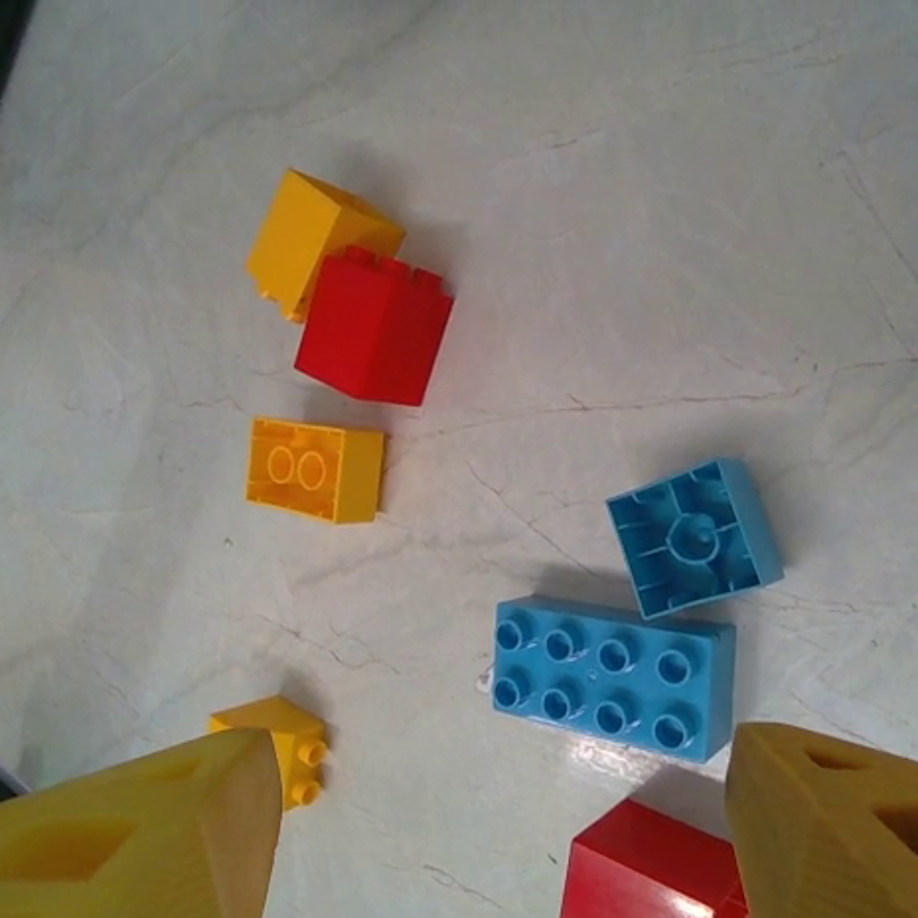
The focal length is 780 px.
With a horizontal ruler's zero at the left edge of the photo, which has the larger reading, the long blue lego at (587, 670) or the red lego at (382, 310)?
Answer:
the long blue lego
Scanning the photo bottom row first and moving up, which gets encountered later, the yellow lego at (320, 472) or the long blue lego at (587, 670)?
Answer:
the yellow lego
If the camera pans steadily, which direction, left or right, makes the yellow lego at (320, 472) drop out of view soonest?
Answer:
right
Moving the yellow lego at (320, 472) which way, left or right, would make it less off-centre in the picture?
Answer:
right
Which side of the long blue lego at (587, 670), left or right in the camera view, faces away from the red lego at (382, 310)?
Answer:
right
If pixels are streamed from the bottom row upward, does the yellow lego at (320, 472) arrive after the red lego at (382, 310)?
Answer:
no
